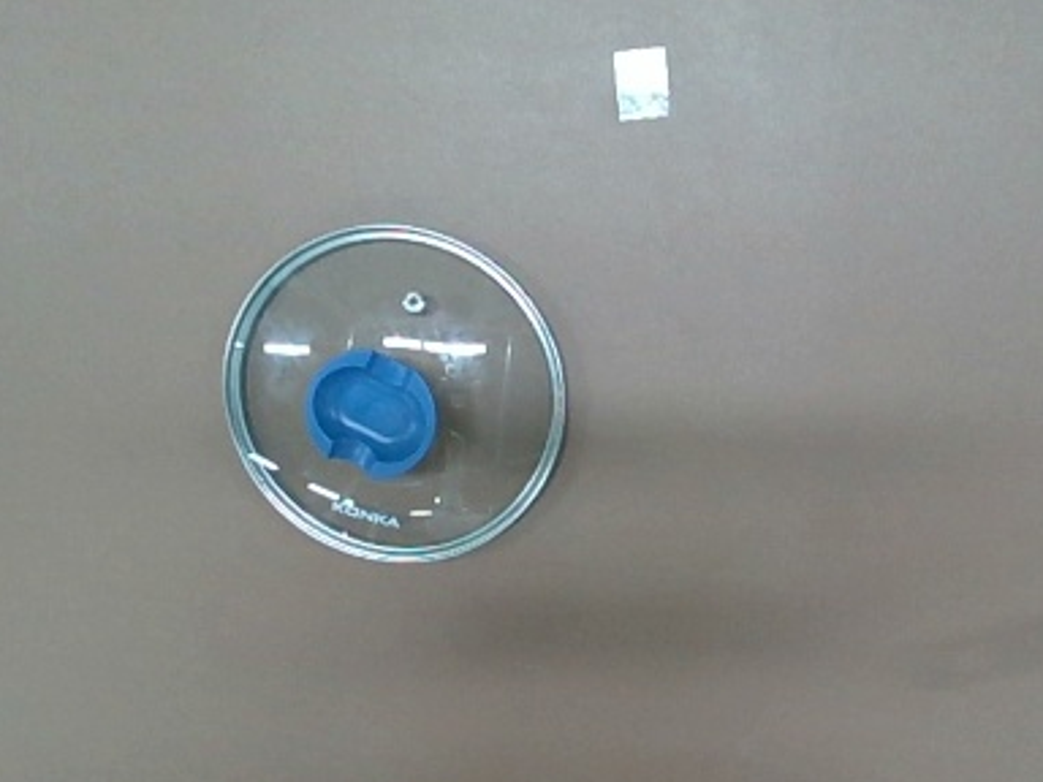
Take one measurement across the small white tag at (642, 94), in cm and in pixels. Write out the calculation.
Real size ≈ 3.0 cm
Opposite edges: (639, 51), (645, 119)
Size in the image = √((645 - 639)² + (119 - 51)²) = 68 px
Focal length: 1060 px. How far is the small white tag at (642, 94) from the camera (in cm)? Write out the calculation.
Distance from the camera = focal length × real size / size in the image = 1060 × 3.0 / 68 = 46.8 cm
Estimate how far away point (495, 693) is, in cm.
58.1
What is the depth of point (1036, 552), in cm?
55.6
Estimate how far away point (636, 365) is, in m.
0.531
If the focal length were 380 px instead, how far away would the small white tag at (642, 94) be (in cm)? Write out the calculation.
Distance from the camera = focal length × real size / size in the image = 380 × 3.0 / 68 = 16.8 cm
